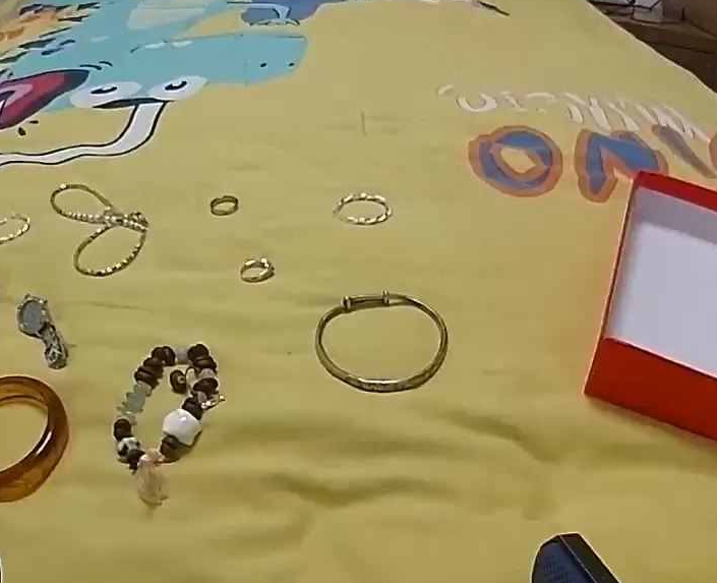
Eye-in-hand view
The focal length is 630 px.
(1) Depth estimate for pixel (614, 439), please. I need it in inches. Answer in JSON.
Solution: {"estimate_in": 10.9}
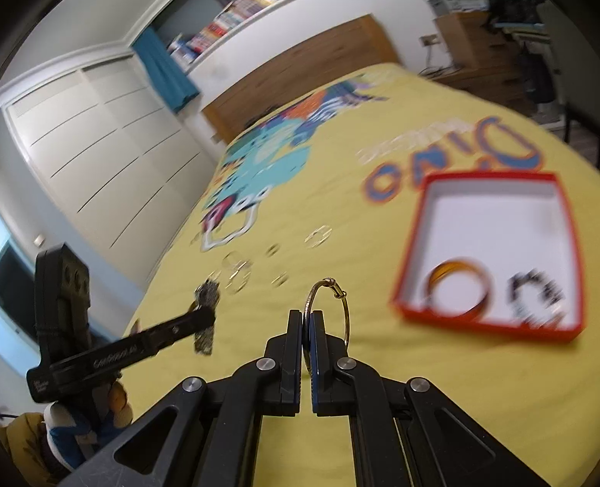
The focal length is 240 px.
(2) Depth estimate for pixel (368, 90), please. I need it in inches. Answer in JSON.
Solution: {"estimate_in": 39.1}
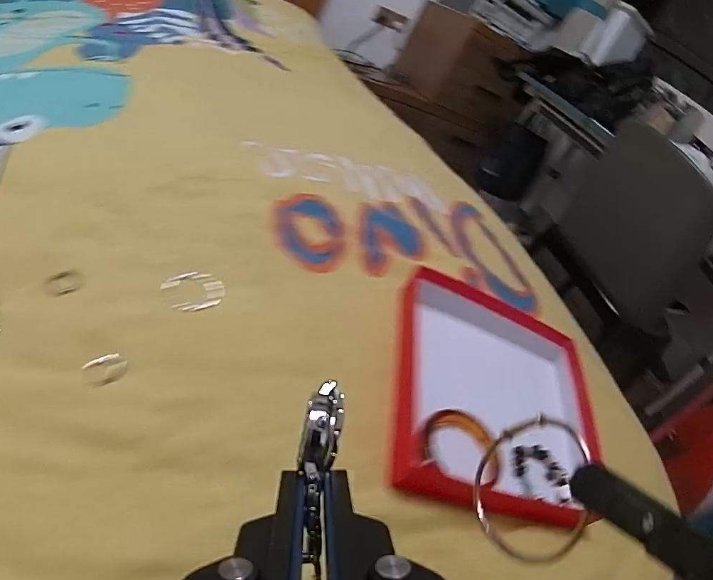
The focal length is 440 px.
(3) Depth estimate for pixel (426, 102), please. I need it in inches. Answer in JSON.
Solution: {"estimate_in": 65.4}
